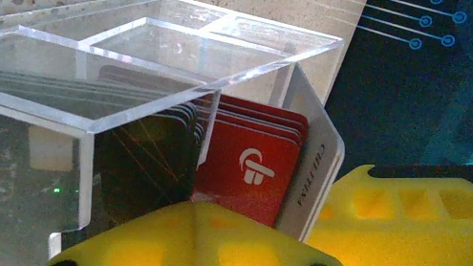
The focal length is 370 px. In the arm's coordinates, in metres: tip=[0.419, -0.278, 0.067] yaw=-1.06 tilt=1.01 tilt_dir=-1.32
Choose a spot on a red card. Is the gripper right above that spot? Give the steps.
Red card: at (246, 173)
Going straight down, the gripper lands at: (46, 132)
Offset right in the image ≈ 0.016 m
Offset up in the image ≈ 0.006 m, ignoring height (the point only appears below the landing spot because of the viewpoint)
Image right, in the arm's axes = (cos(yaw), sin(yaw)) = (cos(-1.06), sin(-1.06)) = (0.489, -0.872)
Image up, in the arm's axes = (-sin(yaw), cos(yaw)) = (0.872, 0.489)
Move = offset right × image right + offset up × image up = 0.016 × (0.489, -0.872) + 0.006 × (0.872, 0.489) = (0.013, -0.011) m
Goal = tip + move = (0.419, -0.278) + (0.013, -0.011) = (0.432, -0.289) m
Length of the move = √(0.013² + (-0.011)²) = 0.017 m
Lined up (within 0.02 m)? 0.017 < 0.02, so yes
